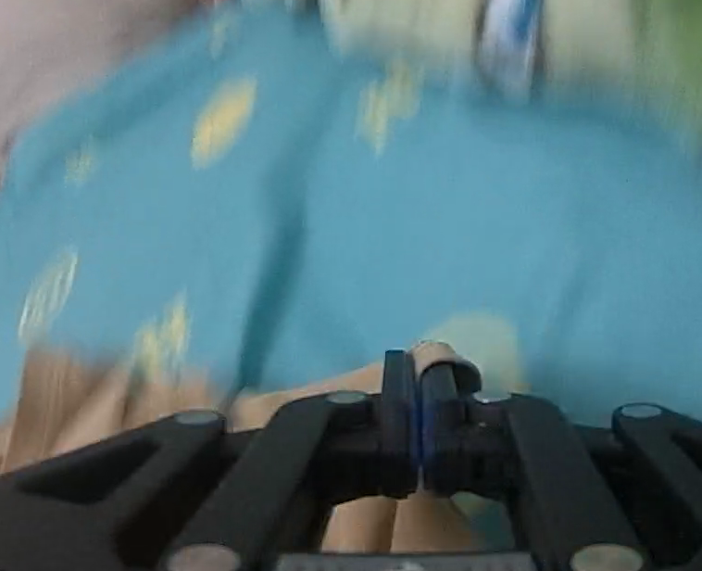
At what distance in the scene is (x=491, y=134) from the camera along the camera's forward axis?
12.07 inches

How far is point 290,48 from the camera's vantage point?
1.720 ft

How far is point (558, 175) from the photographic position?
10.46 inches

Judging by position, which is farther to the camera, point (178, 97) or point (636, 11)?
point (178, 97)

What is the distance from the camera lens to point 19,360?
0.490 metres

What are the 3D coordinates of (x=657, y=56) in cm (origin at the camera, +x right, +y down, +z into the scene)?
(10.1, -7.4, 20.2)

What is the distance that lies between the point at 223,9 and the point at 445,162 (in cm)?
46.0

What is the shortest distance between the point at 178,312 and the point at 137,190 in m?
0.189

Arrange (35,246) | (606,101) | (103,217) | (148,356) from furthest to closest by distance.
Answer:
(35,246), (103,217), (148,356), (606,101)

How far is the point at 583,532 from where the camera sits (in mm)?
64

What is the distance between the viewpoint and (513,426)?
0.094 meters

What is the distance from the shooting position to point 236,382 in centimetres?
31.8

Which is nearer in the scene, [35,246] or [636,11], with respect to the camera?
[636,11]

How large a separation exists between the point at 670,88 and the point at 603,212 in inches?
2.11

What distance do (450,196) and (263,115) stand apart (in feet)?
0.723

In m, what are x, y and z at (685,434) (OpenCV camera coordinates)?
(0.045, 0.022, 0.085)

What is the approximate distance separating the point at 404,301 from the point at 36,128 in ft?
1.971

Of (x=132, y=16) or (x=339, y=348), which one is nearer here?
(x=339, y=348)

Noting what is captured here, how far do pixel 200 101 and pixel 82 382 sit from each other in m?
0.314

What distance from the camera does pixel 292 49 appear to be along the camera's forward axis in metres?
0.521

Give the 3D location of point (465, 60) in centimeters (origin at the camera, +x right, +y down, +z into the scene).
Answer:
(5.6, -11.0, 32.3)

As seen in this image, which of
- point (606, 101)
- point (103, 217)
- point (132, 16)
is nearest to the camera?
point (606, 101)

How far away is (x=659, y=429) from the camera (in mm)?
88
